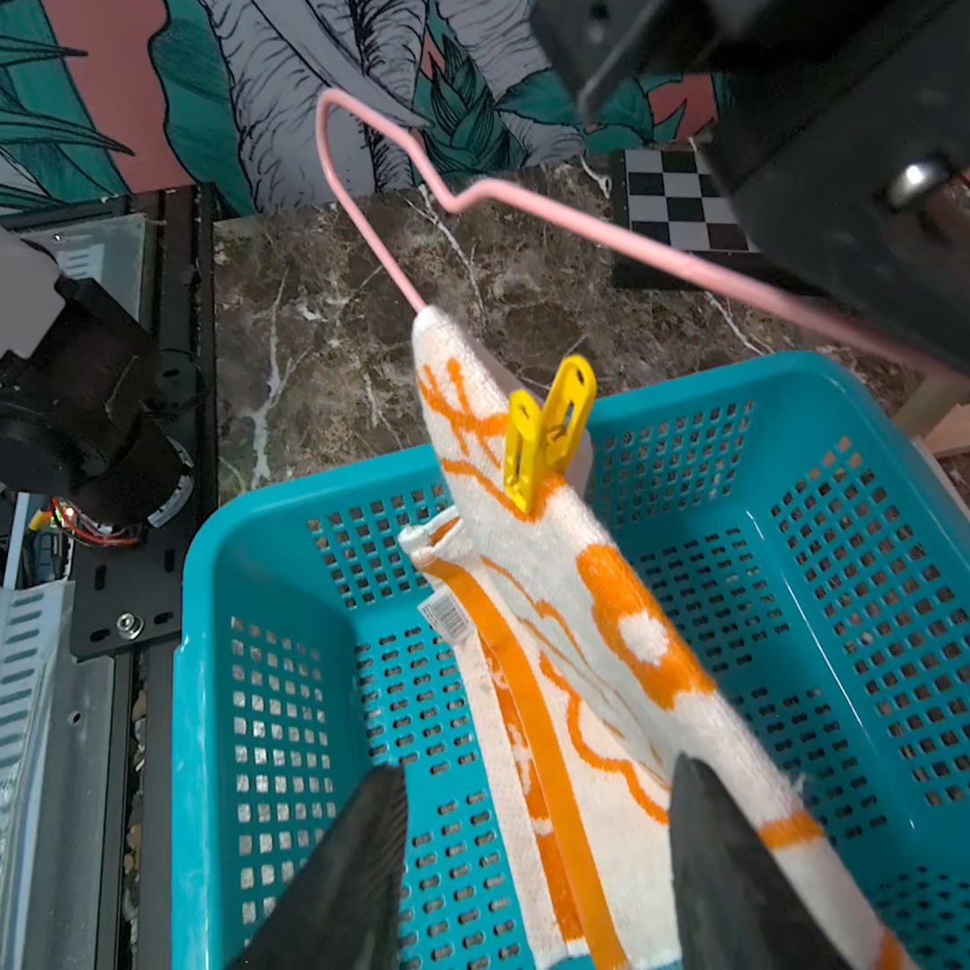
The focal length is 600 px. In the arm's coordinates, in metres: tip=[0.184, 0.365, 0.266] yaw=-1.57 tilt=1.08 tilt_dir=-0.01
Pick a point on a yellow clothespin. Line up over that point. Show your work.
Yellow clothespin: pixel (546, 436)
Spot straight below the gripper: (511, 869)
Error right in the image ~ 0.004 m
Error up in the image ~ 0.089 m
Image right, in the arm's axes = (cos(yaw), sin(yaw)) = (cos(-1.57), sin(-1.57)) = (0.001, -1.000)
Image up, in the arm's axes = (-sin(yaw), cos(yaw)) = (1.000, 0.001)
Move = error right * image right + error up * image up = 0.004 * (0.001, -1.000) + 0.089 * (1.000, 0.001) = (0.089, -0.004) m
New position = tip + move = (0.184, 0.365) + (0.089, -0.004) = (0.273, 0.361) m
Length of the move = sqrt(0.089**2 + (-0.004)**2) = 0.089 m
Lined up before moving (within 0.02 m)? 0.089 >= 0.02, so no
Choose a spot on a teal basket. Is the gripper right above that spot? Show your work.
Teal basket: pixel (807, 551)
Spot straight below the gripper: (511, 869)
Error right in the image ~ 0.169 m
Error up in the image ~ 0.147 m
Image right, in the arm's axes = (cos(yaw), sin(yaw)) = (cos(-1.57), sin(-1.57)) = (0.001, -1.000)
Image up, in the arm's axes = (-sin(yaw), cos(yaw)) = (1.000, 0.001)
Move = error right * image right + error up * image up = 0.169 * (0.001, -1.000) + 0.147 * (1.000, 0.001) = (0.147, -0.169) m
New position = tip + move = (0.184, 0.365) + (0.147, -0.169) = (0.331, 0.196) m
Length of the move = sqrt(0.147**2 + (-0.169)**2) = 0.224 m
Lined up (within 0.02 m)? 0.224 >= 0.02, so no
